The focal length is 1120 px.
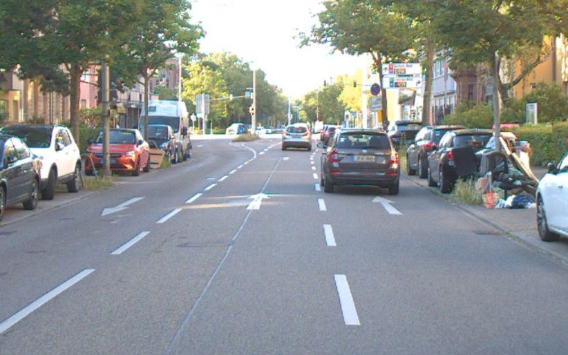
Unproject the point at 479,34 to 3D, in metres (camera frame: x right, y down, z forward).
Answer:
(4.03, -2.81, 23.04)

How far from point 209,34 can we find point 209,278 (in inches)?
1326

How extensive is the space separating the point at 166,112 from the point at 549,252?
119 feet

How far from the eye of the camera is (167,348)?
7721mm

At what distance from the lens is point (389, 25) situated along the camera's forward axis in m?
51.1

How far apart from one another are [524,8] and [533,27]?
1.36 metres

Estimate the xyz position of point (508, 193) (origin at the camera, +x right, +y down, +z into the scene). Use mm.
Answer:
(4495, 293, 22435)

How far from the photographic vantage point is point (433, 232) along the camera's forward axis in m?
17.1

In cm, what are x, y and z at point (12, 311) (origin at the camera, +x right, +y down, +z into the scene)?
(-232, 109, 955)

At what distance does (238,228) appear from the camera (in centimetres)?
1687

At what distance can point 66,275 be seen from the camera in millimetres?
11941

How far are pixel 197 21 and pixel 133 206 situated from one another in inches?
869

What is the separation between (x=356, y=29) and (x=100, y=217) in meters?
31.5

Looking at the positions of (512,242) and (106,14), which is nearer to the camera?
(512,242)

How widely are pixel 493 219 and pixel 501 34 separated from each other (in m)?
5.40

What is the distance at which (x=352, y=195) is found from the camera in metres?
25.4

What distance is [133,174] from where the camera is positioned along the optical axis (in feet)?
119

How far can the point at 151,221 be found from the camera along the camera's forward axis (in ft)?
61.7

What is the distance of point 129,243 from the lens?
15.3 metres
